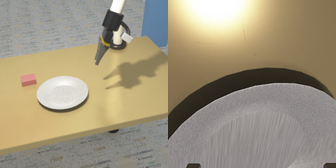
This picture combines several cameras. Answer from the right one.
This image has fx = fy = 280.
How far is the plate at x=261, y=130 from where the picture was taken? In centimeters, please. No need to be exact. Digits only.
29

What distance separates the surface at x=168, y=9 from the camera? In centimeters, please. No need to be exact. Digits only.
20

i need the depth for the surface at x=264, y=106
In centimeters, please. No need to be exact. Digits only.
26

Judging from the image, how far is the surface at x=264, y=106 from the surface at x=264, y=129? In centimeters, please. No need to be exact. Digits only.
3

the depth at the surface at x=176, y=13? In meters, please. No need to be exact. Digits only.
0.20

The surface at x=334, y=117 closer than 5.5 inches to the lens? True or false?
false

